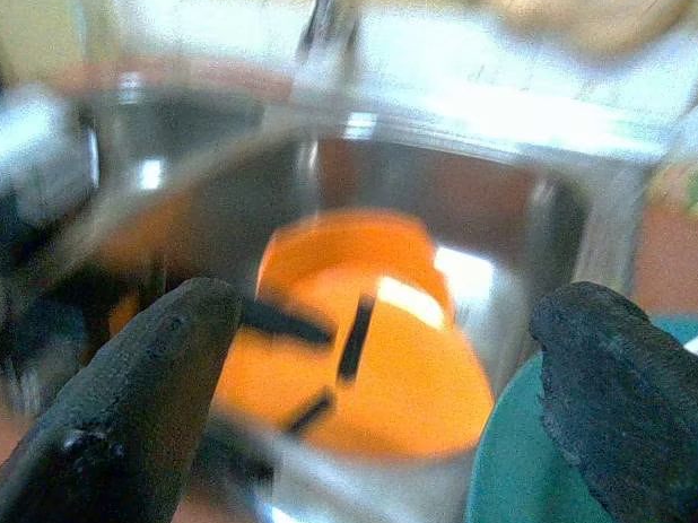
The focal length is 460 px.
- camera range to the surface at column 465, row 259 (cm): 51.4
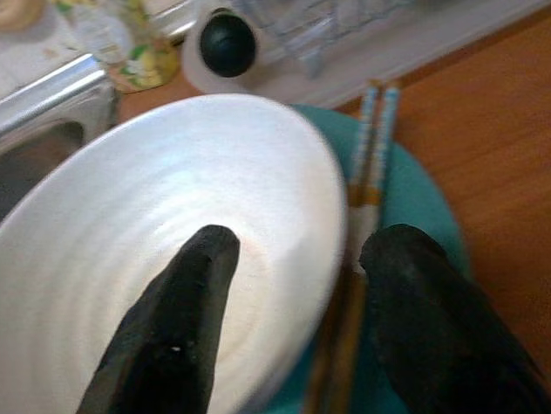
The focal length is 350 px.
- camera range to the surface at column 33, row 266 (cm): 17.2
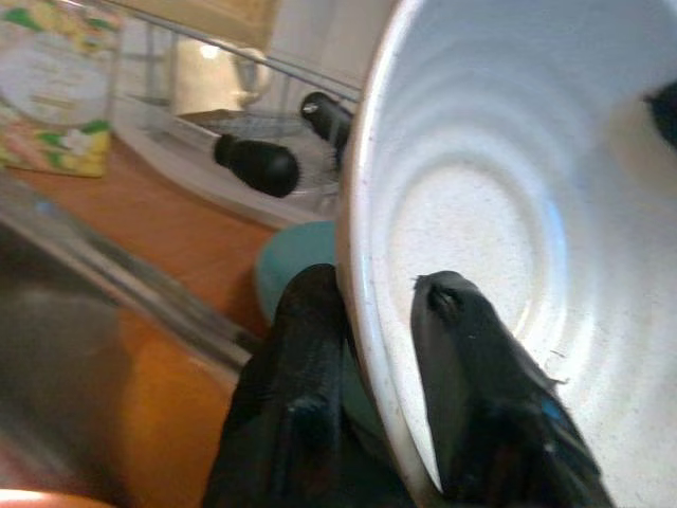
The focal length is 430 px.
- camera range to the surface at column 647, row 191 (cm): 14.8
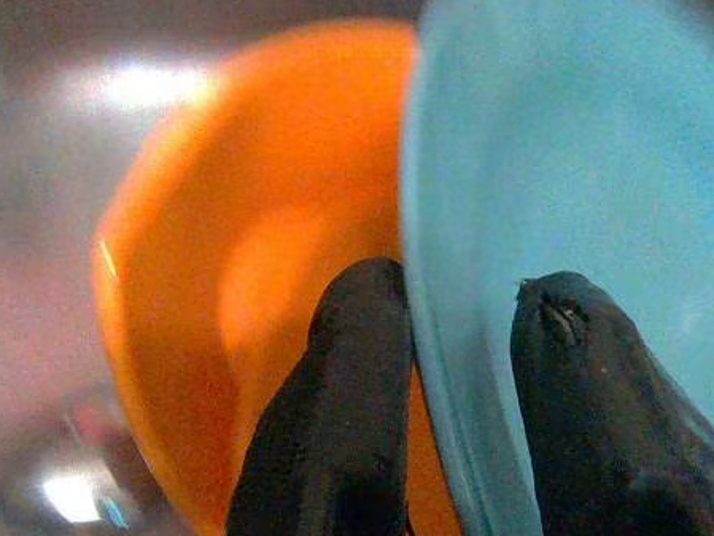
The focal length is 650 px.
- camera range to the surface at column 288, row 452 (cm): 6.6
